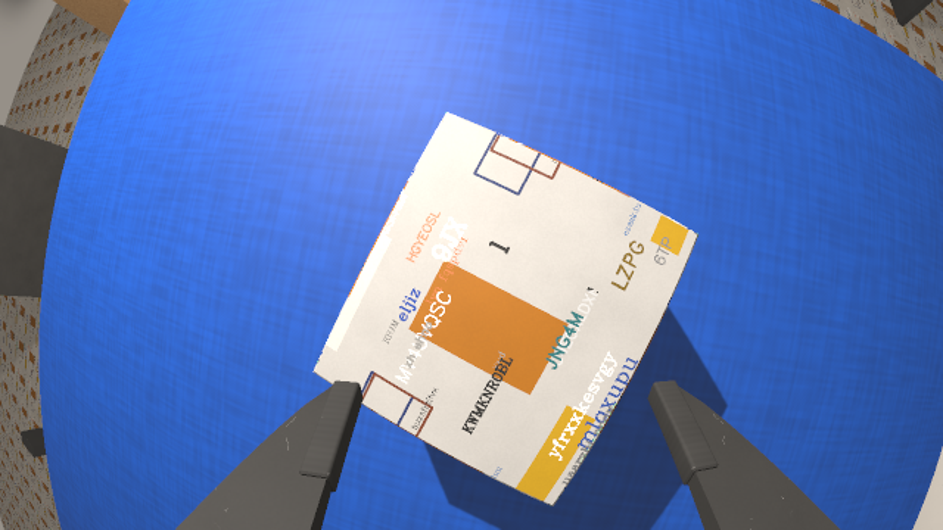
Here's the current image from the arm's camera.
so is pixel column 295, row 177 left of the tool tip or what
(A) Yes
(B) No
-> (A)
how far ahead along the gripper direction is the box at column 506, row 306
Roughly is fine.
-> 4 centimetres.
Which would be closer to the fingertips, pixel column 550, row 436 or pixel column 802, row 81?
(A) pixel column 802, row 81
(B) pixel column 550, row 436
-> (B)
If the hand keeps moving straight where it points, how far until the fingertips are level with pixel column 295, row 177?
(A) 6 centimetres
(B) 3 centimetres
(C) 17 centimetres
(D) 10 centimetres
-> (C)
